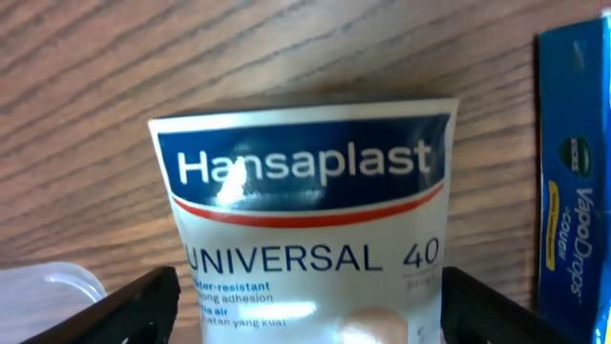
What translation, sideways and vertical only, points the jaws at the blue box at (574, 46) in centimetres? Lining the jaws up with the blue box requires a translation of 7.2 cm to the right and 6.7 cm up.
Looking down the gripper's axis, how far ahead of the tips is the blue box in centimetres? Along the tool axis, the blue box sits beyond the tool tip by 1.6 cm.
